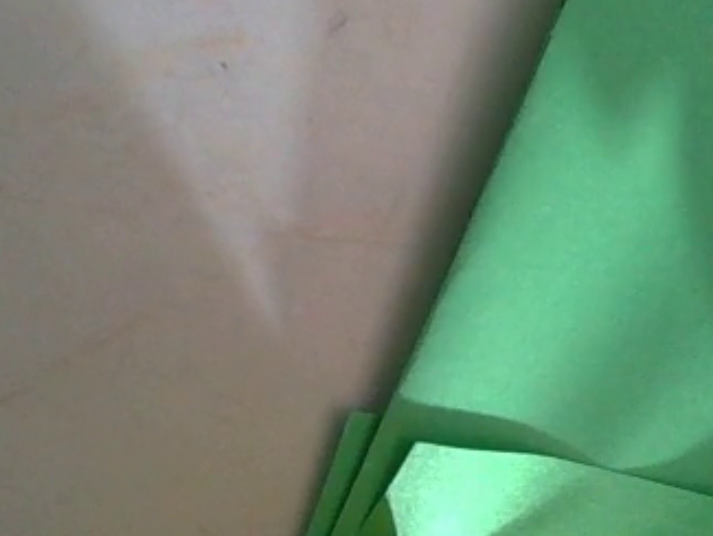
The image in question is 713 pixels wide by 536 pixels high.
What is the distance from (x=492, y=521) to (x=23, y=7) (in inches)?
2.75

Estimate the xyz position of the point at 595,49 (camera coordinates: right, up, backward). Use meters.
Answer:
(0.025, 0.023, -0.089)

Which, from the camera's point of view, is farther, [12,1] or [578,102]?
[578,102]

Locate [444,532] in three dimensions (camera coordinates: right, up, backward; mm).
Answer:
(10, -29, -93)

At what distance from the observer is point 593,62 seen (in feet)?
0.294

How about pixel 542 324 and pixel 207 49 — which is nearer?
pixel 207 49

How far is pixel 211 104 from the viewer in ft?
0.241

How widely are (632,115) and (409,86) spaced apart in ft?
0.091

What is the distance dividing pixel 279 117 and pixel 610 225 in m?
0.041

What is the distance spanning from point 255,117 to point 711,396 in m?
0.071

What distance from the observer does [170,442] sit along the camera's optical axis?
78mm

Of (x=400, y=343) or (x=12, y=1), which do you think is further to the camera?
(x=400, y=343)

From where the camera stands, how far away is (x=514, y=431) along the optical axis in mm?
95

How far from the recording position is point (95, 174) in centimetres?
7.0

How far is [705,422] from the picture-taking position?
0.364 feet

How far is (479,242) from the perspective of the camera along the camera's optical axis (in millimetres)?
88

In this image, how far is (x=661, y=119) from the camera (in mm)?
96

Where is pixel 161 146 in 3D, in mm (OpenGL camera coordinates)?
(-16, 10, -72)

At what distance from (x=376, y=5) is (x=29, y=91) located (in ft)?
0.102

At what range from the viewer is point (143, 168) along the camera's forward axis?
7.2 centimetres
